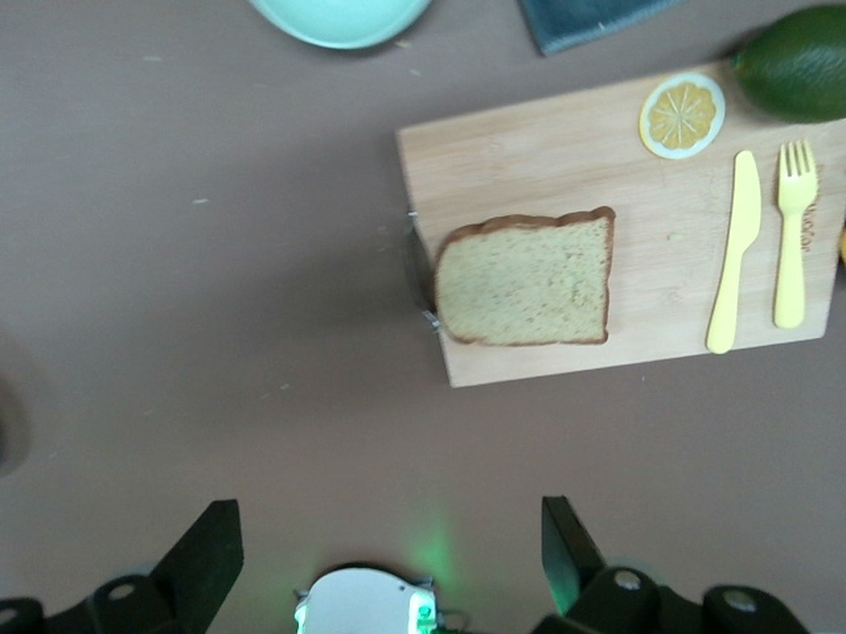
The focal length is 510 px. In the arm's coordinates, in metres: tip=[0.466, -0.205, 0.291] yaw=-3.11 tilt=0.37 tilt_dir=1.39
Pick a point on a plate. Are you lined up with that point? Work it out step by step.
Plate: at (324, 23)
Where the gripper would land: (436, 228)
Gap right in the picture ≈ -0.073 m
Gap up in the picture ≈ 0.148 m
Picture right, in the arm's axes = (cos(yaw), sin(yaw)) = (cos(-3.11), sin(-3.11)) = (-1.000, -0.032)
Picture up, in the arm's axes = (-sin(yaw), cos(yaw)) = (0.032, -1.000)
Move = gap right * picture right + gap up * picture up = -0.073 * (-1.000, -0.032) + 0.148 * (0.032, -1.000) = (0.078, -0.146) m
Goal = tip + move = (0.466, -0.205) + (0.078, -0.146) = (0.544, -0.351) m
Length of the move = sqrt(0.078^2 + (-0.146)^2) = 0.166 m
Lined up (within 0.02 m)? 0.166 >= 0.02, so no
